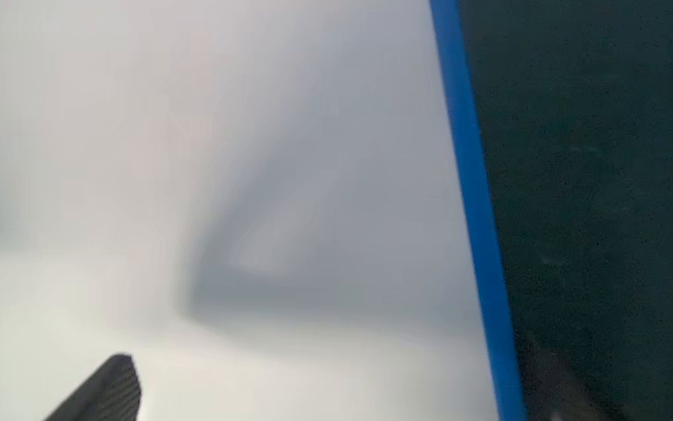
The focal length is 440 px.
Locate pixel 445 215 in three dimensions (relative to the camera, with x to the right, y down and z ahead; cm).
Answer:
(2.5, 0.0, 10.5)

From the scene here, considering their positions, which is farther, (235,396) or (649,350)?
(235,396)

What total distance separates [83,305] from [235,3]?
0.282ft

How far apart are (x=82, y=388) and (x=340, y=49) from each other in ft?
0.271

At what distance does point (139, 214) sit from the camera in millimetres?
116

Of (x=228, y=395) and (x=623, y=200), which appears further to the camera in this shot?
(x=228, y=395)

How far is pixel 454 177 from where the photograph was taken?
10.3 cm

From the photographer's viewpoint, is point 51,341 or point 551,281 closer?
point 551,281

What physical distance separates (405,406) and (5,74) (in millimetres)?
132

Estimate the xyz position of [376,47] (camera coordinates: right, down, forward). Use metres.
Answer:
(0.009, -0.036, 0.099)

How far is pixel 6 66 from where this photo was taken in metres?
0.114

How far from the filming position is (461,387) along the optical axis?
0.111 m

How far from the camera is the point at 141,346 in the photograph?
4.86 inches

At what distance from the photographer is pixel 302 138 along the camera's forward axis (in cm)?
10.6

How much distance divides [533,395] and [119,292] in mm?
102

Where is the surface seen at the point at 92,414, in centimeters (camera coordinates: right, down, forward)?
(-4.2, 3.1, 8.0)

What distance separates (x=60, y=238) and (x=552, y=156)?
0.411ft

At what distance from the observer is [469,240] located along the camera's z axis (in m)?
0.105

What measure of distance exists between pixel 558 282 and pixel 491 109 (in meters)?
0.038

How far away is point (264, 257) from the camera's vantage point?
11.4 centimetres

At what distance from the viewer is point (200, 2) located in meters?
0.102
